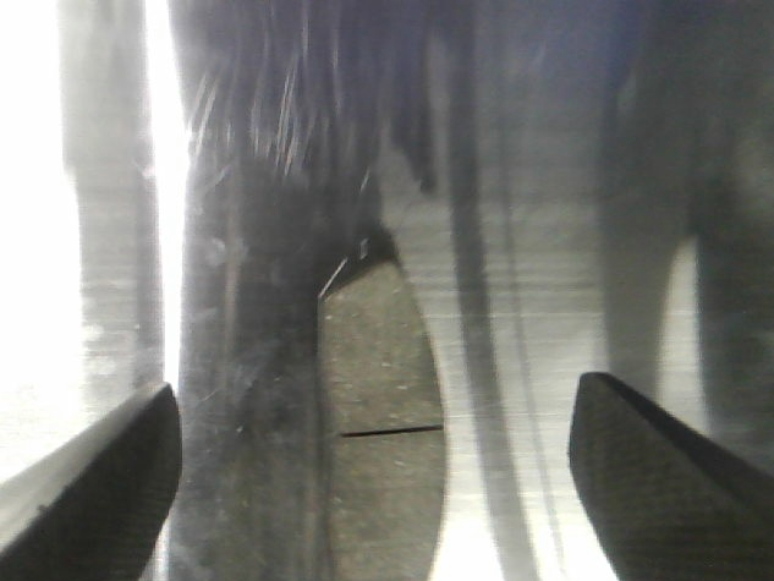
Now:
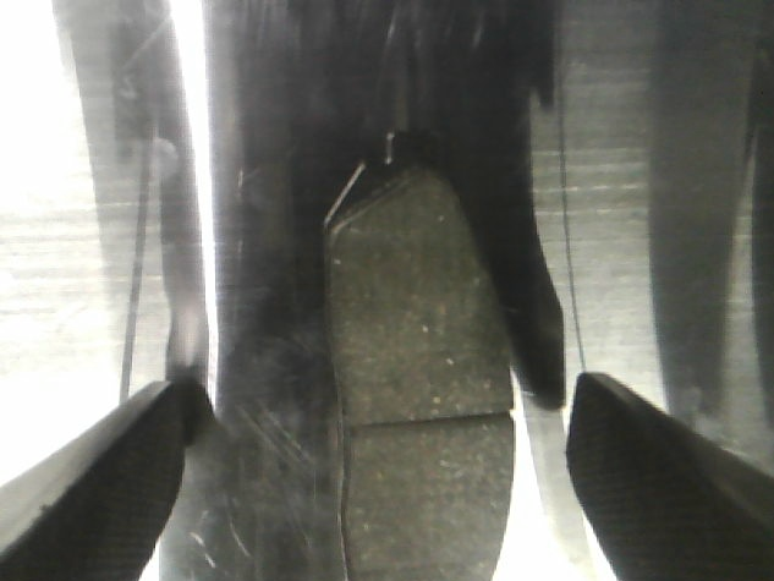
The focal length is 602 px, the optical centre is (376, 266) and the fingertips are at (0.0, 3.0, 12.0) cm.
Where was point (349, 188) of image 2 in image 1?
[337, 273]
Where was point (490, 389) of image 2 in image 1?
[430, 408]
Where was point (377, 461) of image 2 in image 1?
[352, 461]
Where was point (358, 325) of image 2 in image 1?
[341, 361]
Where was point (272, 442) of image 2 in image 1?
[274, 455]
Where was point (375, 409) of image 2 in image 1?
[351, 421]
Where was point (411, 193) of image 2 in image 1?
[377, 275]
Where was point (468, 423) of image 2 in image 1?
[415, 433]
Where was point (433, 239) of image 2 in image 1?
[391, 304]
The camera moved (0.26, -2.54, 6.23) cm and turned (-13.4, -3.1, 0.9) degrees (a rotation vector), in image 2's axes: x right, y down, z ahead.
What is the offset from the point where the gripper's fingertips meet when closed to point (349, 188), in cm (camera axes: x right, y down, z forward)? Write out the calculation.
Match in image 1: (337, 273)
Lens distortion: small
Without the rotation = (337, 273) rotated by (13.4, 3.1, -0.9) degrees = (368, 130)
Shift in y = 130 − 188 = -58 px
Pixels from centre = 130 − 266 = -136 px
Depth = (focal length × move down − pixels from centre × move ahead) / shift = (602 × (-2.54) − (-136) × 6.23) / (-58) = (-1529.08 − (-847.28)) / (-58) = -681.8 / (-58) = 11.8 cm
Right of the camera = (x − centre x) × depth / focal length = (349 − 376) × 11.8 / 602 = -0.5 cm
Down from the camera = (y − centre y) × depth / focal length = (188 − 266) × 11.8 / 602 = -1.5 cm
From the fingertips = (right, down, depth) − fingertips = (-0.5, -1.5, 11.8) − (0.0, 3.0, 12.0) = (-0.5, -4.5, -0.2) cm
Between the fingers? no
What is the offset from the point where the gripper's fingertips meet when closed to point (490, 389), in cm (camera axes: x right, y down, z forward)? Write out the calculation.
Match in image 1: (430, 408)
Lens distortion: small
Without the rotation = (430, 408) rotated by (13.4, 3.1, -0.9) degrees = (462, 264)
Shift in y = 264 − 389 = -125 px
Pixels from centre = 264 − 266 = -2 px
Depth = (focal length × move down − pixels from centre × move ahead) / shift = (602 × (-2.54) − (-2) × 6.23) / (-125) = (-1529.08 − (-12.46)) / (-125) = -1516.62 / (-125) = 12.1 cm
Right of the camera = (x − centre x) × depth / focal length = (490 − 376) × 12.1 / 602 = 2.3 cm
Down from the camera = (y − centre y) × depth / focal length = (389 − 266) × 12.1 / 602 = 2.5 cm
From the fingertips = (right, down, depth) − fingertips = (2.3, 2.5, 12.1) − (0.0, 3.0, 12.0) = (2.3, -0.5, 0.1) cm
Between the fingers? maybe
